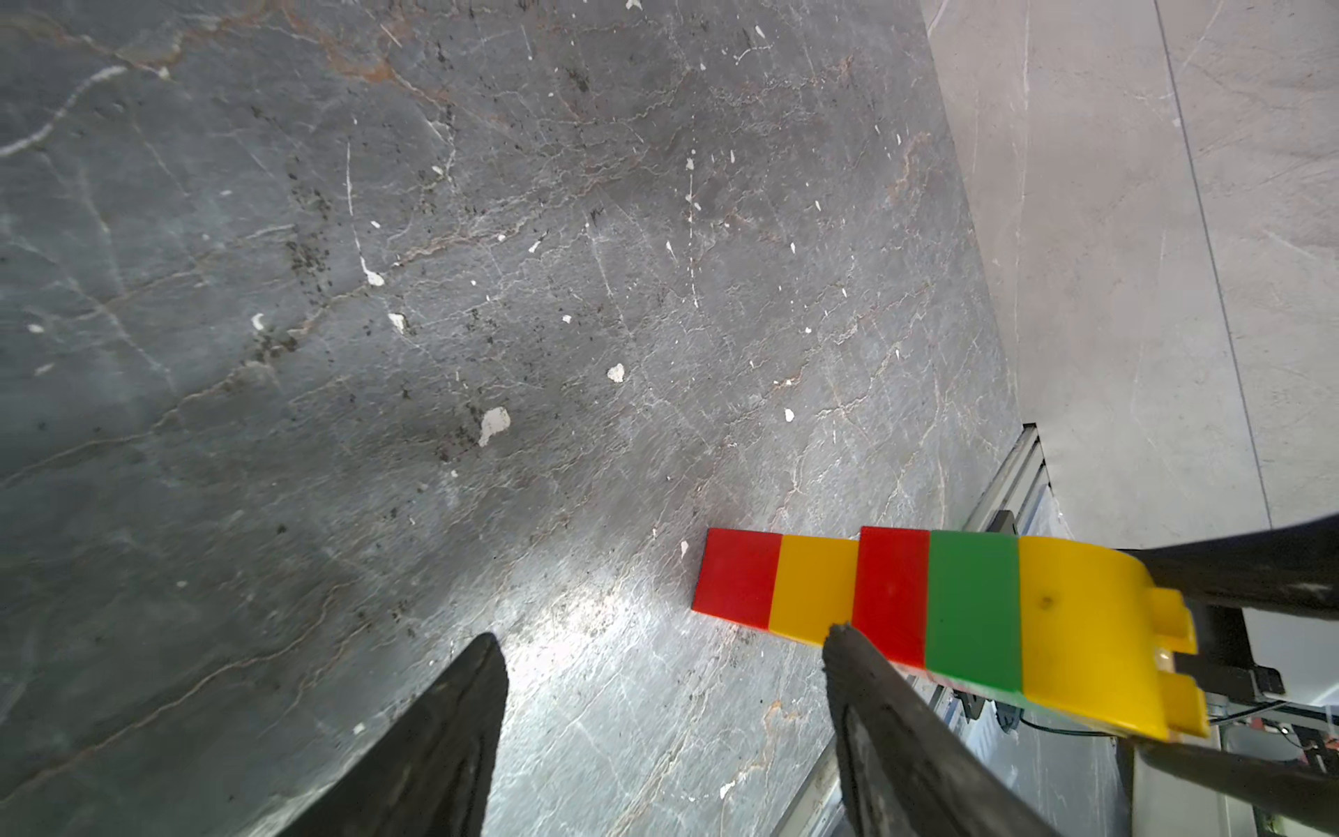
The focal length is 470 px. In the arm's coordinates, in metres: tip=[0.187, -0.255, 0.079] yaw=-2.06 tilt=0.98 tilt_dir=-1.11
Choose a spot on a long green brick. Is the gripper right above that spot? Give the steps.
Long green brick: at (973, 629)
Where the gripper would land: (527, 623)
Offset right in the image ≈ 0.067 m
Offset up in the image ≈ 0.004 m
Image right, in the arm's axes = (cos(yaw), sin(yaw)) = (cos(-2.06), sin(-2.06)) = (-0.470, -0.883)
Image up, in the arm's axes = (-sin(yaw), cos(yaw)) = (0.883, -0.470)
Move = offset right · image right + offset up · image up = 0.067 · (-0.470, -0.883) + 0.004 · (0.883, -0.470) = (-0.028, -0.061) m
Goal = tip + move = (0.187, -0.255) + (-0.028, -0.061) = (0.159, -0.316) m
Distance to move = √((-0.028)² + (-0.061)²) = 0.067 m
Lined up (within 0.02 m)? 0.067 ≥ 0.02, so no
